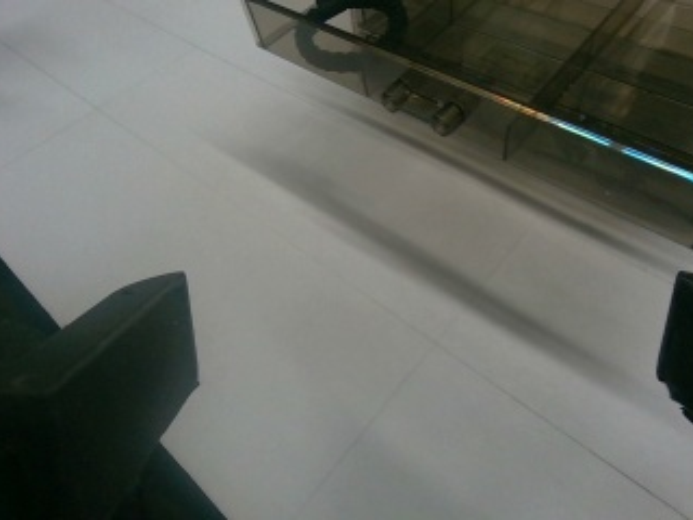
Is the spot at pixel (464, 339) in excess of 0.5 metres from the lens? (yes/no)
No
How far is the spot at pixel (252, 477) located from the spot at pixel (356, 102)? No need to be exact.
0.24 metres
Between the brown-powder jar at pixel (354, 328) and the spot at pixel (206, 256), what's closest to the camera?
No brown-powder jar in view
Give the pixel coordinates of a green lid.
No green lid in view
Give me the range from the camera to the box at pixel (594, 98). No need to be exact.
0.22 metres
